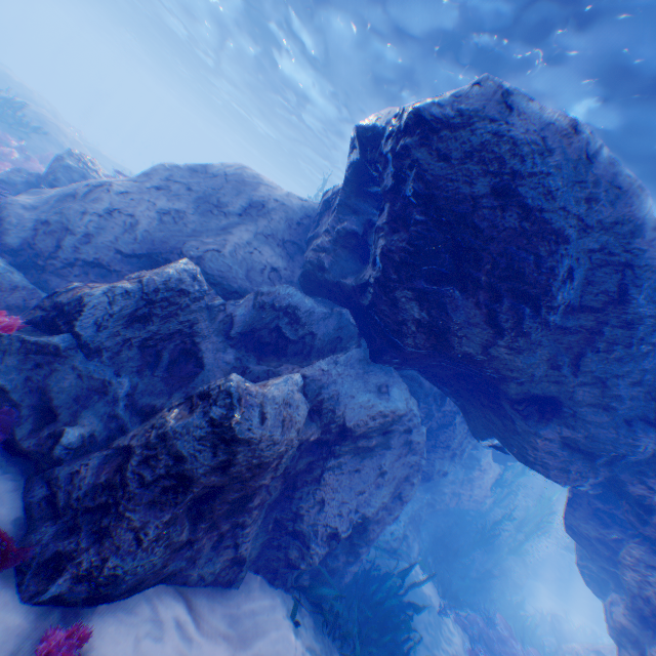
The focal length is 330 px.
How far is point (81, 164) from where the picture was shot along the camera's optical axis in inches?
340

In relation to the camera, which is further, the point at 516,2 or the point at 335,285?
the point at 516,2

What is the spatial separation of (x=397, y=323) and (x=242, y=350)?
258cm

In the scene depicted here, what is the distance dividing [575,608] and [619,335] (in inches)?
803

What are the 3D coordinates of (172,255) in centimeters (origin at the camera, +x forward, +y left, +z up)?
(609, 289, 134)

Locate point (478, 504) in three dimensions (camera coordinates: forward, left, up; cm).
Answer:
(1272, -582, -686)

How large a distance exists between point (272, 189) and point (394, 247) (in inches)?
150

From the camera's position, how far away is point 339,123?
19.0m

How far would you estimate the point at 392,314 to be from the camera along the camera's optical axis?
16.8 feet

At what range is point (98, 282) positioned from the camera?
6070 mm

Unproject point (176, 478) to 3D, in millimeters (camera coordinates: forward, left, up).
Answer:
(3254, 1500, -1490)

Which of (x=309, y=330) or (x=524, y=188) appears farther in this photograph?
(x=309, y=330)

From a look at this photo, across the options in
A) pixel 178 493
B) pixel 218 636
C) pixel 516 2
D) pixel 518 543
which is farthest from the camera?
pixel 518 543

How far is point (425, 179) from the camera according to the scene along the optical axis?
166 inches

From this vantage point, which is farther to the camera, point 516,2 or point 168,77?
point 168,77

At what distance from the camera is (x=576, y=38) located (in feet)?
23.3

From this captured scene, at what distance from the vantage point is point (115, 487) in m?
3.16

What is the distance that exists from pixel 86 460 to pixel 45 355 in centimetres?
133

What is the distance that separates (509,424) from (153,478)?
525 cm

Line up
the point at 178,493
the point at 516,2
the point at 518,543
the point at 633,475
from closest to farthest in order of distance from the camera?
1. the point at 178,493
2. the point at 633,475
3. the point at 516,2
4. the point at 518,543

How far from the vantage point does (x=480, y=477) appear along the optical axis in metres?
12.0

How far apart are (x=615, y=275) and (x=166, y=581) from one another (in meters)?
6.47

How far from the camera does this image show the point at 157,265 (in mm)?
6230
